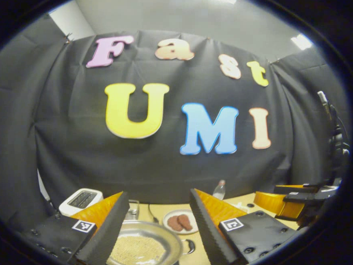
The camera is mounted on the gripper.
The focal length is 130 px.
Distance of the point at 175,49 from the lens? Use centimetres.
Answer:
Its depth is about 75.7 centimetres.
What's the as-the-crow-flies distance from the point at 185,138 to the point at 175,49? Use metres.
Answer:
I'd say 0.720 metres.
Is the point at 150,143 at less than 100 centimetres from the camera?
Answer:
Yes.
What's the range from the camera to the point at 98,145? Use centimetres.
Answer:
The depth is 57.5 centimetres.
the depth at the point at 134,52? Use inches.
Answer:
I'd say 26.6 inches.
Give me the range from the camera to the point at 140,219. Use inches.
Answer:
Looks like 19.2 inches.
